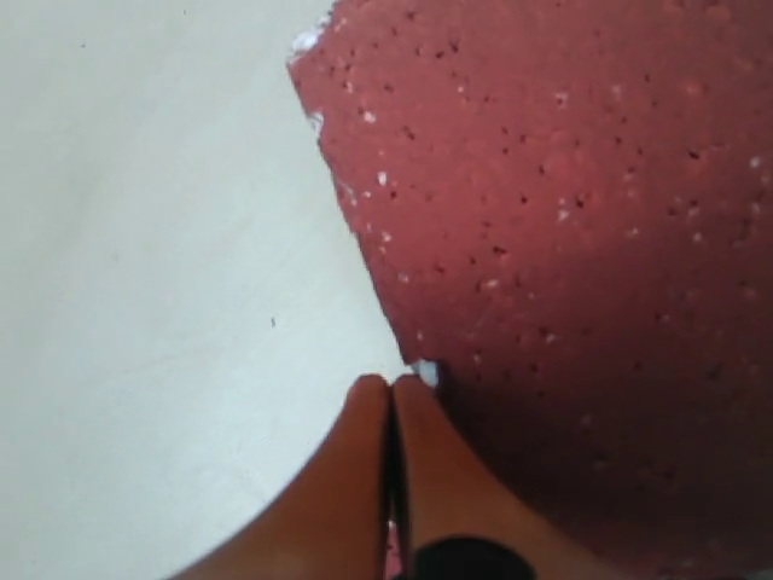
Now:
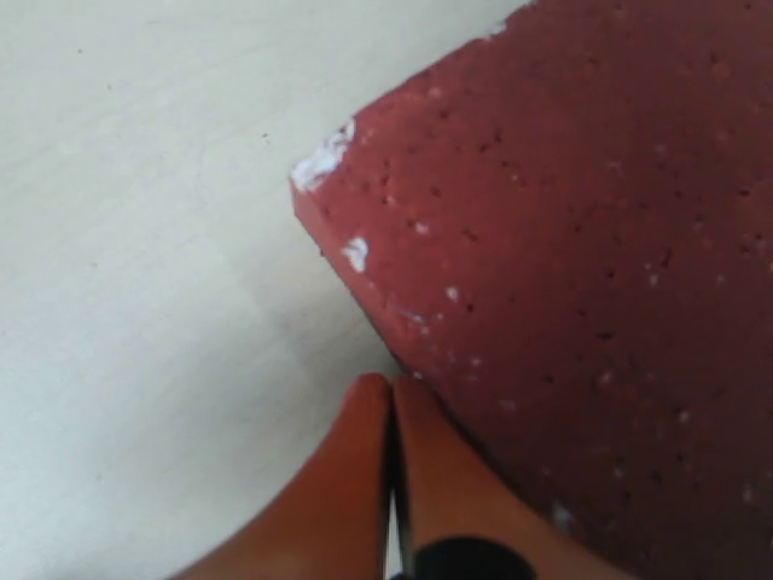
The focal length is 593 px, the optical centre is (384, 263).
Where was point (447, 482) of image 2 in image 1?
on the gripper
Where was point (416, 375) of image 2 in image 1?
moved
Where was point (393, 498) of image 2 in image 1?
on the gripper
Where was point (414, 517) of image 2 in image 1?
on the gripper
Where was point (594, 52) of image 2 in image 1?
out of view
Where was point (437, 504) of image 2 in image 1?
on the gripper
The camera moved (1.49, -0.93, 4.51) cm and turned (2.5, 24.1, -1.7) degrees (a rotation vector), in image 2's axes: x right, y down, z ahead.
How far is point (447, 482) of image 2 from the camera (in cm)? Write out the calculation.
In image 1: it moves with the camera, so can't triangulate
Depth by eye ≈ 7.8 cm
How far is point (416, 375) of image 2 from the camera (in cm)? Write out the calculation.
In image 1: it moved, so can't triangulate
Depth by eye ≈ 11.0 cm
